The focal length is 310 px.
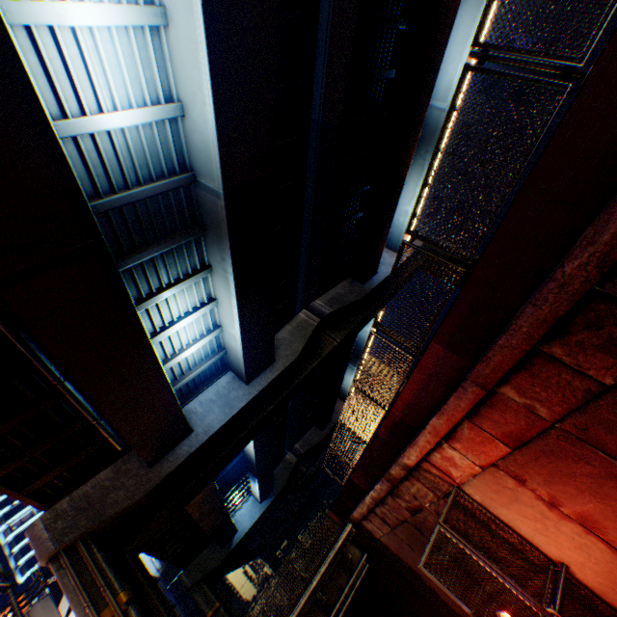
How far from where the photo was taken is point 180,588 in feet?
173

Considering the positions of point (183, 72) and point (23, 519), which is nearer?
point (183, 72)

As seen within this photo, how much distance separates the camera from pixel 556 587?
648cm

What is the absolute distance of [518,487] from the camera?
652 cm

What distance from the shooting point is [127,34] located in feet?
21.8

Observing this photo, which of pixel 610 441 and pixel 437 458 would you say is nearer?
pixel 610 441

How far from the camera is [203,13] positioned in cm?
614

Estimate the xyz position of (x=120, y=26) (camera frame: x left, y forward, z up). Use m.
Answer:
(3.79, 6.20, 5.67)

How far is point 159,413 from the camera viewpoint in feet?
38.6

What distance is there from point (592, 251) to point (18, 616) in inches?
787

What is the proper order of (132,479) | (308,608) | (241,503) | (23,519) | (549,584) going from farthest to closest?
(23,519), (241,503), (308,608), (132,479), (549,584)

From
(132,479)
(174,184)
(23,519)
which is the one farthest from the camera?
(23,519)

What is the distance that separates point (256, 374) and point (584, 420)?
14.0m

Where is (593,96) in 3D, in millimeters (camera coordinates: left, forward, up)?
(-2918, 3160, 2168)

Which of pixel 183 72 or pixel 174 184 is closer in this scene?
pixel 183 72

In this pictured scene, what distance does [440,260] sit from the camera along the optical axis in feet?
17.2

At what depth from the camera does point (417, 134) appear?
16703 millimetres

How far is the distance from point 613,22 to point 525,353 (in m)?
33.3

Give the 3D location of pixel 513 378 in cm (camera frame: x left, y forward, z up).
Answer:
(-345, 520, -118)

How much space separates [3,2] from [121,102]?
2.29 metres

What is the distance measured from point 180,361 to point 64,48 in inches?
415

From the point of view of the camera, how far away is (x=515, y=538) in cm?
721

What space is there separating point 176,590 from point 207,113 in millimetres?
71307
